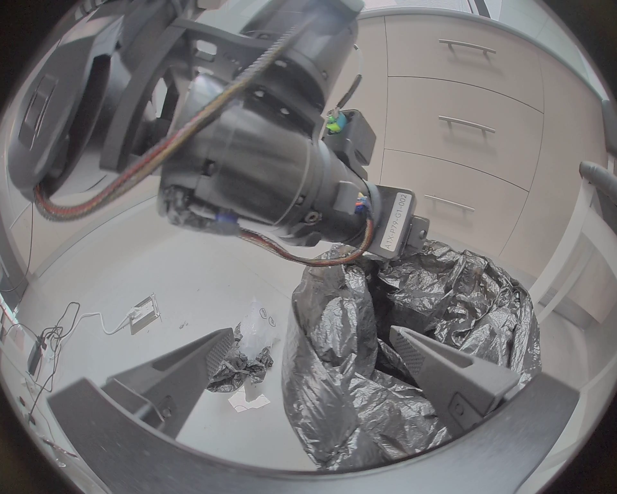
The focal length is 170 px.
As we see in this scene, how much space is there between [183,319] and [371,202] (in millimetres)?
519

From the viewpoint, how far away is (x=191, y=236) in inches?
27.98

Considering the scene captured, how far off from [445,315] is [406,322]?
4.6 centimetres

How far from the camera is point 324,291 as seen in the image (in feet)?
0.438

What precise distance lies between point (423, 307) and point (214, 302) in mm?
480

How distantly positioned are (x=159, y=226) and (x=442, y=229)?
1455 millimetres

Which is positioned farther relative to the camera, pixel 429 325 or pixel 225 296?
pixel 225 296

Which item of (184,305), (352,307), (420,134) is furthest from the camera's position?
(184,305)

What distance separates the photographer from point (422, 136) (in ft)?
1.162

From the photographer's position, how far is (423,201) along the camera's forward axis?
1.461ft

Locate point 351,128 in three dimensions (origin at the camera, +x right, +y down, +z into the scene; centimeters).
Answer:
(3.1, -8.4, 10.2)

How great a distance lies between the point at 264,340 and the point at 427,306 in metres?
0.284

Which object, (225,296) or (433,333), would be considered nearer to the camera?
(433,333)

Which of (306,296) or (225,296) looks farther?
(225,296)

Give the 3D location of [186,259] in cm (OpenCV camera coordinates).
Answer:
(-49.2, 5.0, 57.4)

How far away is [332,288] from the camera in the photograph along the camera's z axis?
5.34 inches

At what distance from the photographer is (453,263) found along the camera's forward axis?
16.9 cm

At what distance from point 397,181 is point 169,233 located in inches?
43.44

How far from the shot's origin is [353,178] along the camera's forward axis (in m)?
0.107

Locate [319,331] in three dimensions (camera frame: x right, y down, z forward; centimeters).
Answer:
(0.7, 5.8, 10.7)

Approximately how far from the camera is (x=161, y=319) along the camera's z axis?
358 mm

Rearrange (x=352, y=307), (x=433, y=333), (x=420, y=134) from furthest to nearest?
(x=420, y=134), (x=433, y=333), (x=352, y=307)

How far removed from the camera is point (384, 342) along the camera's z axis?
183 millimetres
